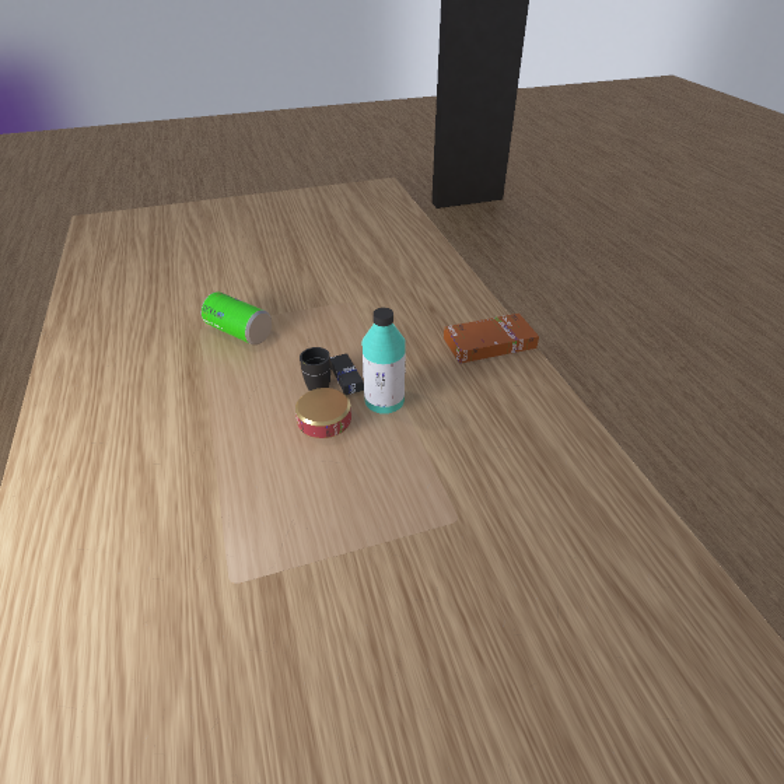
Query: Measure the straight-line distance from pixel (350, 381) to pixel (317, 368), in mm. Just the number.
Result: 63
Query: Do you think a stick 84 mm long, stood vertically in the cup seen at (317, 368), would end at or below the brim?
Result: No.
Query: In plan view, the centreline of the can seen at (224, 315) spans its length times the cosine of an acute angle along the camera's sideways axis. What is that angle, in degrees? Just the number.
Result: 34
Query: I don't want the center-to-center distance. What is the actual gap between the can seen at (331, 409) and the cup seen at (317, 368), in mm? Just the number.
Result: 20
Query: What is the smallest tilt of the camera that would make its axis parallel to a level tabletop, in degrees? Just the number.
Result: 42
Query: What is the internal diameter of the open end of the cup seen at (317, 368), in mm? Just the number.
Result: 43
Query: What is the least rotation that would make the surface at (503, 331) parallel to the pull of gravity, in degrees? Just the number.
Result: 90
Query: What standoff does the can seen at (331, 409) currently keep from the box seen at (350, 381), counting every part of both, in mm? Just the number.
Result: 23
